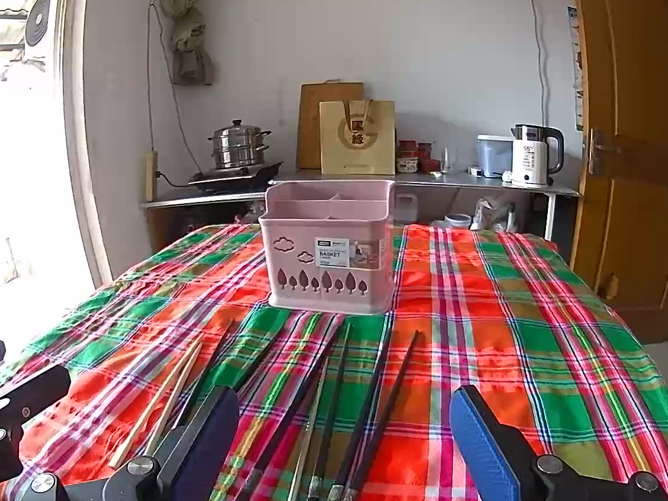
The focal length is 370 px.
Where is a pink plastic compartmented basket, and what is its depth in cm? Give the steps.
Pixel: (326, 233)
Endpoints: (264, 246), (392, 247)
Apparent span = √((392 − 264)² + (247 − 246)²) = 128 px
Actual span ≈ 14.7 cm
Distance = focal length × actual span / apparent span = 370 × 14.7 / 128 = 42.5 cm
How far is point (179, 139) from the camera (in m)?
1.622
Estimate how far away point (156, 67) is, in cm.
132.4
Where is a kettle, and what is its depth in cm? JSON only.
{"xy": [529, 151], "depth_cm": 112.2}
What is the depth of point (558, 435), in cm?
22.6
